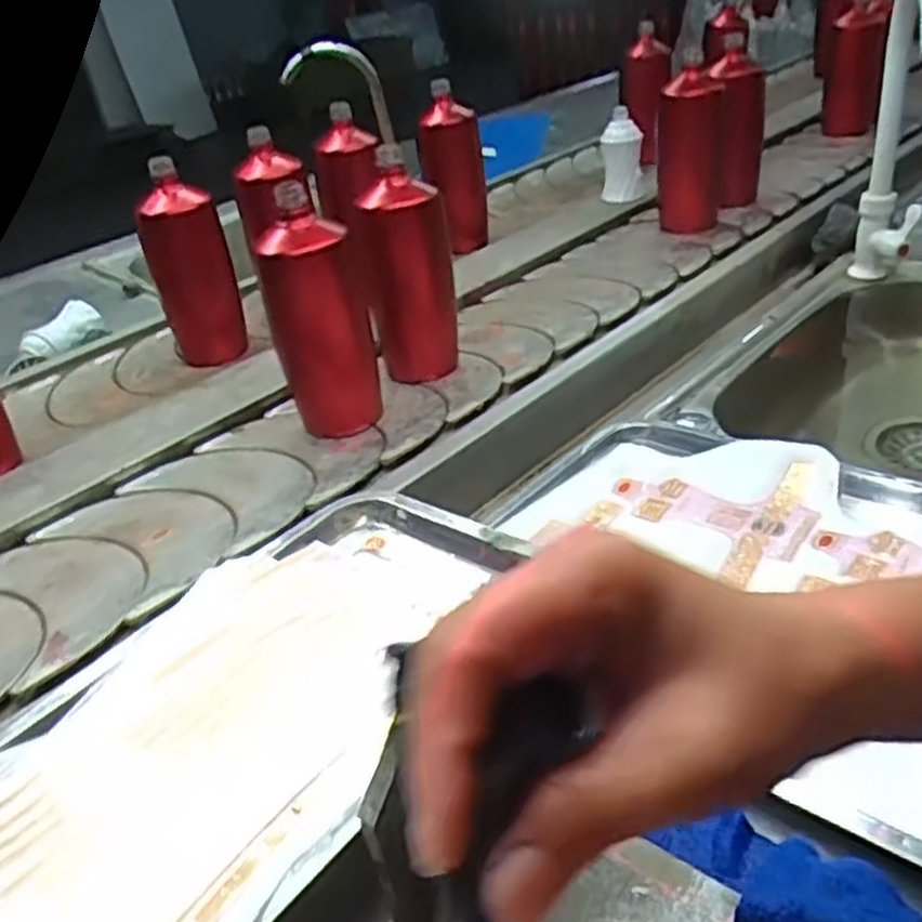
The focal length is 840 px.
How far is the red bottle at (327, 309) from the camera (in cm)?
71.7
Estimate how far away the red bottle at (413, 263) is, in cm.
79.4
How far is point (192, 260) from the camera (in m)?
0.866
